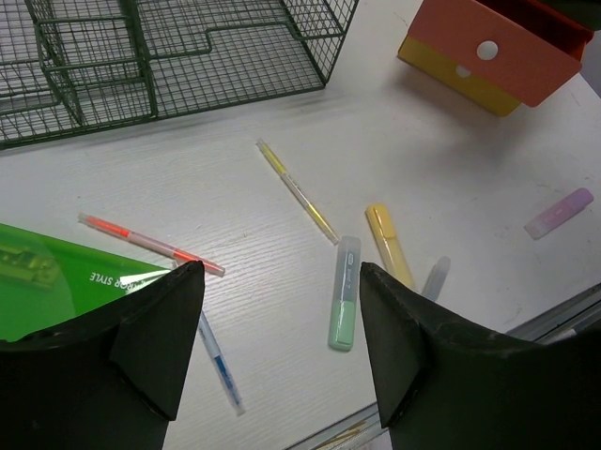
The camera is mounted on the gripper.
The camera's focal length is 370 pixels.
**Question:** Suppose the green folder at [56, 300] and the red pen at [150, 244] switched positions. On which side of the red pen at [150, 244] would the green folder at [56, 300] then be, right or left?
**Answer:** right

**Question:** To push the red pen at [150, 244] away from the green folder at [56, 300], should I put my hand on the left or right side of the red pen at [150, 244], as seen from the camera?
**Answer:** left

